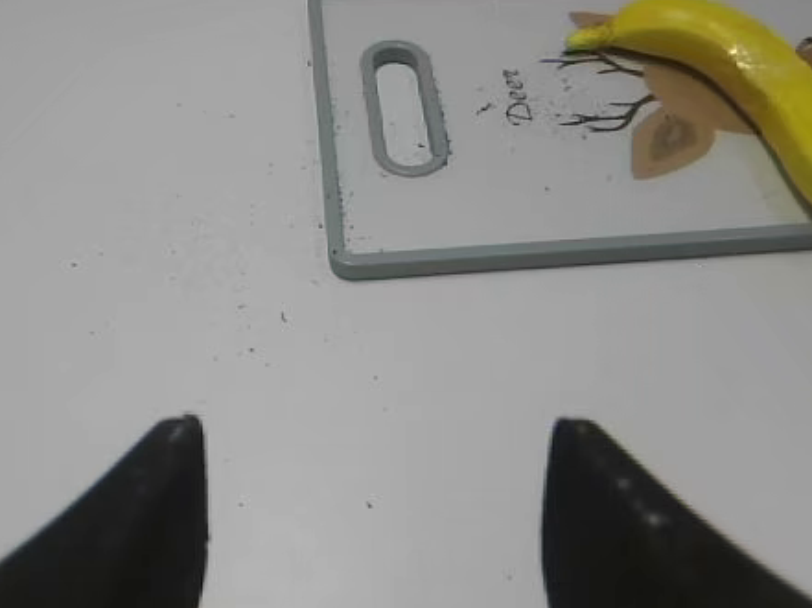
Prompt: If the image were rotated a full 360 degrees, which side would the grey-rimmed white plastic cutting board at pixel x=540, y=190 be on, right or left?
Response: right

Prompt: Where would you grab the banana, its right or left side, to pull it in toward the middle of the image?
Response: left

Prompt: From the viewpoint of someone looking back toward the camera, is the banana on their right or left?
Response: left

